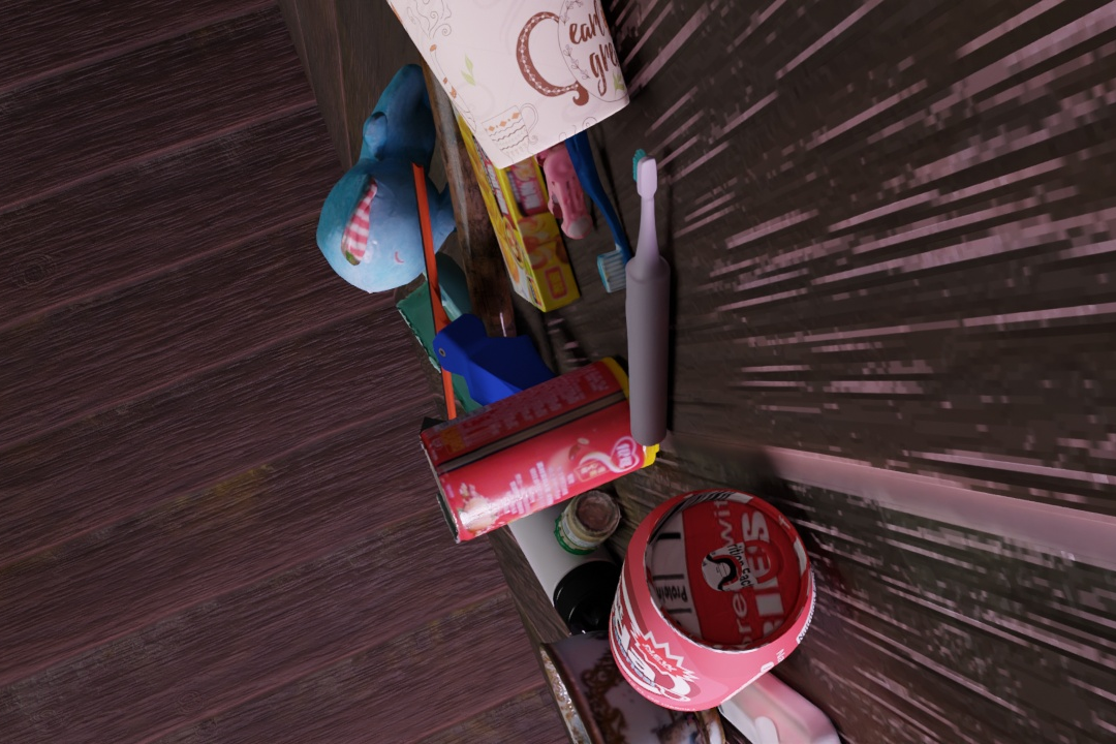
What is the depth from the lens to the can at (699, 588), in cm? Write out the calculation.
Edges: (707, 490), (707, 709)
Real size parallel to the image plane ≈ 9.7 cm
Apparent size = 709 - 490 = 219 px
Focal length ≈ 950 px
Distance from the camera = focal length * real size / apparent size = 950 * 9.7 / 219 = 42.1 cm
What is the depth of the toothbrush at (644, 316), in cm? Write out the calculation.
Edges: (649, 156), (644, 445)
Real size parallel to the image plane ≈ 13.0 cm
Apparent size = sqrt((649 - 644)^2 + (445 - 156)^2) = 289 px
Distance from the camera = focal length * real size / apparent size = 950 * 13.0 / 289 = 42.7 cm
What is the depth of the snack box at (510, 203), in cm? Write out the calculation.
Edges: (460, 116), (524, 299)
Real size parallel to the image plane ≈ 11.8 cm
Apparent size = sqrt((524 - 460)^2 + (299 - 116)^2) = 194 px
Distance from the camera = focal length * real size / apparent size = 950 * 11.8 / 194 = 57.8 cm
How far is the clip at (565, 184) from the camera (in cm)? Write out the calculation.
Edges: (546, 149), (581, 239)
Real size parallel to the image plane ≈ 4.8 cm
Apparent size = sqrt((581 - 546)^2 + (239 - 149)^2) = 97 px
Distance from the camera = focal length * real size / apparent size = 950 * 4.8 / 97 = 47.0 cm
